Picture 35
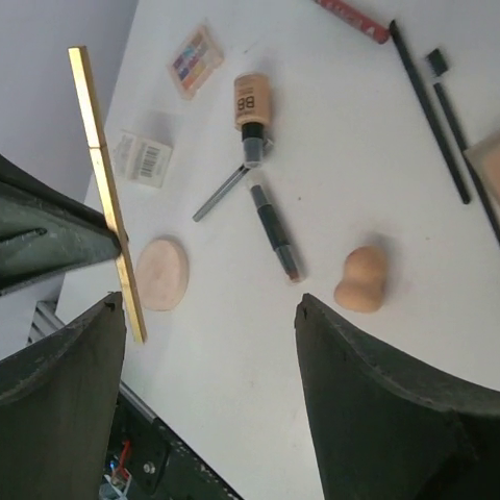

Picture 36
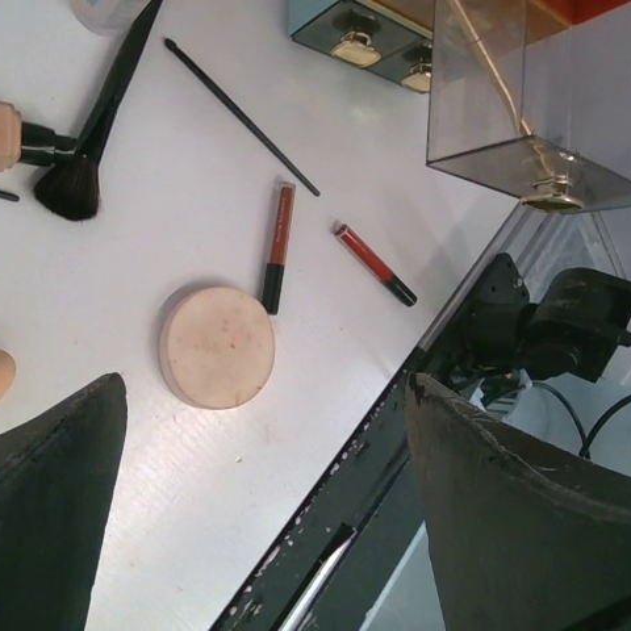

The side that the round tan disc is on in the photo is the left.
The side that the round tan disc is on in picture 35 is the left.
